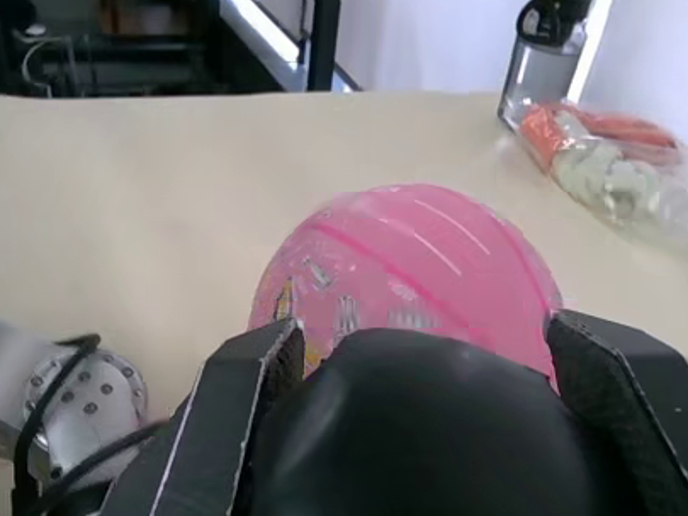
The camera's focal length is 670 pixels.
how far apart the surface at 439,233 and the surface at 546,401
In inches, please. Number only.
9.8
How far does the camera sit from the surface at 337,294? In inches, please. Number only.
12.0
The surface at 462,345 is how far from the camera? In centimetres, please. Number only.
7.7
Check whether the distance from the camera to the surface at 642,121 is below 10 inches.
No.
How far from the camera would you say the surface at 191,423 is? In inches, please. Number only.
2.7
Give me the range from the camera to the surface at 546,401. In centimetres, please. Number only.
7.2
